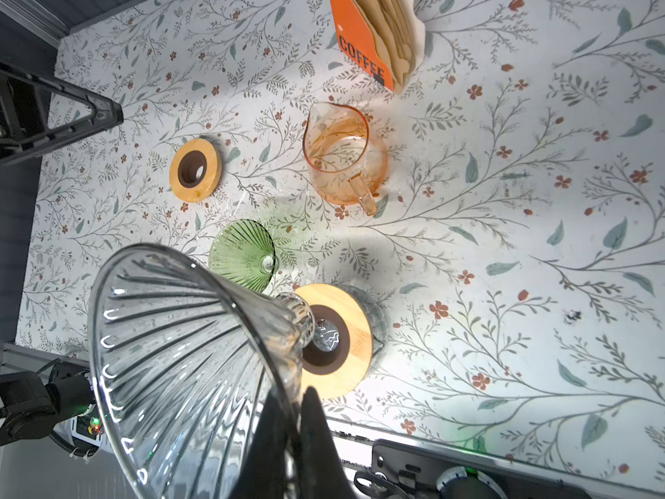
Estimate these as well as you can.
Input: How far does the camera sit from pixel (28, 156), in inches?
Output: I'd say 6.4 inches.
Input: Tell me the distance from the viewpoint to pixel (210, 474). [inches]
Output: I'd say 4.7 inches.
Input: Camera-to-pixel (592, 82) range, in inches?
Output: The depth is 13.2 inches.
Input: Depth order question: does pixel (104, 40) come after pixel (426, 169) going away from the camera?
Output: yes
